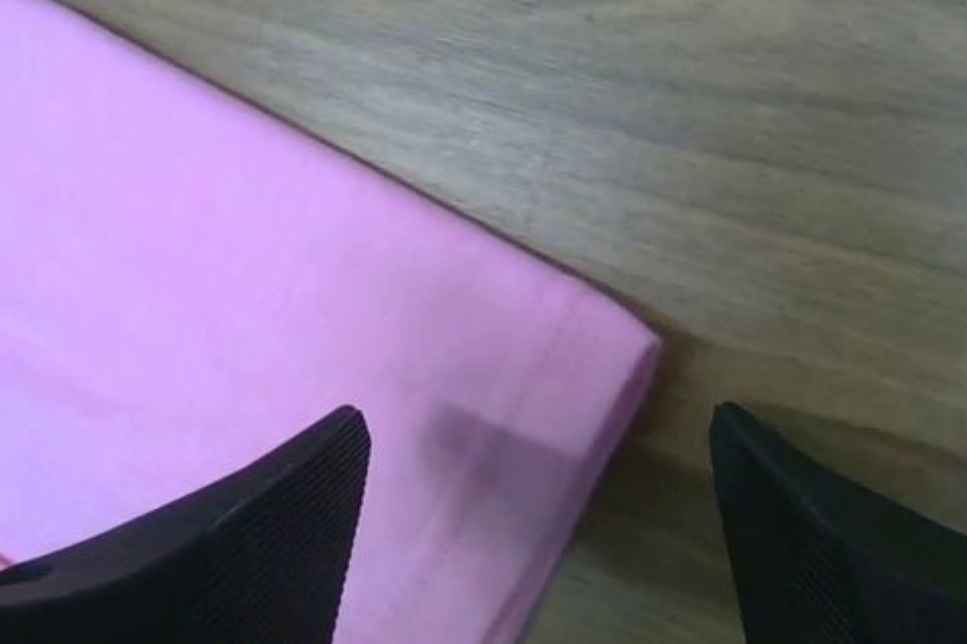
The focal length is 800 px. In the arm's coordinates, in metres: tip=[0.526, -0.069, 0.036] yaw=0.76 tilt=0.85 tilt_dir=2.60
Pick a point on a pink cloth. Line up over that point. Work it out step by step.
Pink cloth: at (160, 279)
Where the gripper would land: (562, 409)
Gap right in the picture ≈ -0.103 m
Gap up in the picture ≈ 0.027 m
Picture right, in the arm's axes = (cos(yaw), sin(yaw)) = (cos(0.76), sin(0.76)) = (0.725, 0.689)
Picture up, in the arm's axes = (-sin(yaw), cos(yaw)) = (-0.689, 0.725)
Move = gap right * picture right + gap up * picture up = -0.103 * (0.725, 0.689) + 0.027 * (-0.689, 0.725) = (-0.093, -0.051) m
Target = tip + move = (0.526, -0.069) + (-0.093, -0.051) = (0.433, -0.120) m
Distance to move = sqrt((-0.093)^2 + (-0.051)^2) = 0.106 m
Lined up before the move (within 0.02 m)? 0.106 >= 0.02, so no
